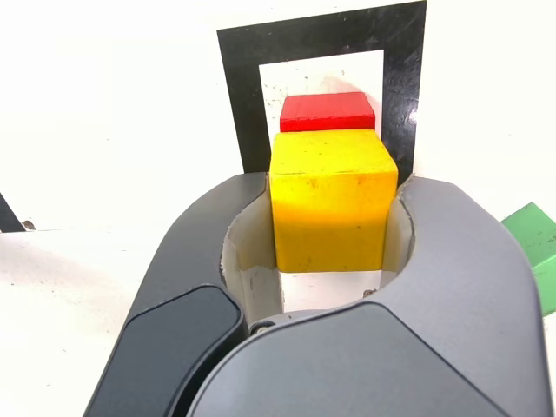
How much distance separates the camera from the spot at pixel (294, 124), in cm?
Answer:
Around 14.2 centimetres.
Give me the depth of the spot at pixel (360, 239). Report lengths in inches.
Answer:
The spot at pixel (360, 239) sits about 4.2 inches away.
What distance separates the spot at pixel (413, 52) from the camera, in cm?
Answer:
The depth is 16.2 centimetres.
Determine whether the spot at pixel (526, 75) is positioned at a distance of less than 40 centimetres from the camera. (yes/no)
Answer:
Yes
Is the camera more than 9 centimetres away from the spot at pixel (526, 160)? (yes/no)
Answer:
Yes
